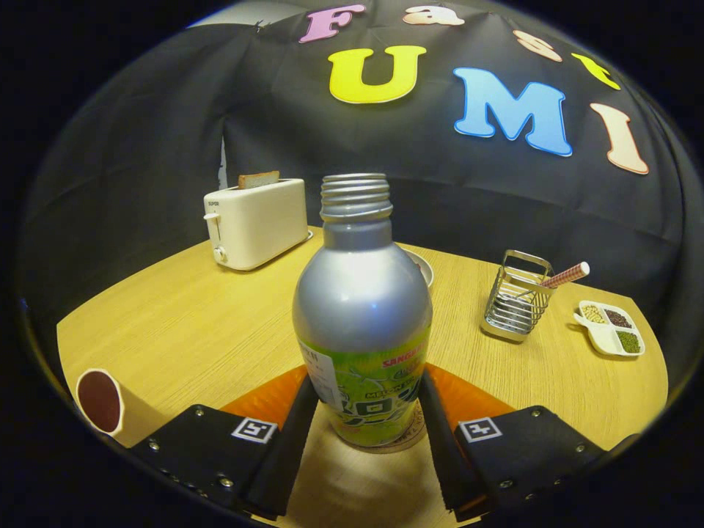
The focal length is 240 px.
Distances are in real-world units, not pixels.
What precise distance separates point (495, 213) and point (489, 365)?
448 mm

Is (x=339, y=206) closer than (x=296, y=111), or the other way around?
(x=339, y=206)

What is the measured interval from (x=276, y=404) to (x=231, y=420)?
0.03 meters

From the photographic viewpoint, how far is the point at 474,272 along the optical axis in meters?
0.39

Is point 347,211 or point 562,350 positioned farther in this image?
point 562,350

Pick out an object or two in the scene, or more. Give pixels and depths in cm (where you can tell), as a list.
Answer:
- white toaster [256,223]: 42.3 cm
- bowl [424,268]
- wooden table [191,322]: 29.9 cm
- pale round coaster [411,436]: 13.8 cm
- wire holder [516,297]
- orange mat [264,402]: 9.2 cm

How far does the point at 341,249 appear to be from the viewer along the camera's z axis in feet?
0.30

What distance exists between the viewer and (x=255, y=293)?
36.7 centimetres

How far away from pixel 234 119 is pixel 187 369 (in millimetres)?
1089

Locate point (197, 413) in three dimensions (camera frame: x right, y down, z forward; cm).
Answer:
(-6.8, 7.0, 6.5)

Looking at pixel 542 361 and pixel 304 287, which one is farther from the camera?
pixel 542 361

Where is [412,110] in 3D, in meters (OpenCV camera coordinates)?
(0.146, -0.464, 0.490)

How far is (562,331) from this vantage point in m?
0.23

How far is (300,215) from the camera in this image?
53.4 centimetres

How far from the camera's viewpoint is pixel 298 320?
0.09 metres

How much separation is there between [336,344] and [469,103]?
662mm

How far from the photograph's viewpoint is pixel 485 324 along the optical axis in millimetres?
251

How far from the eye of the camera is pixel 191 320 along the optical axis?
30.2 centimetres
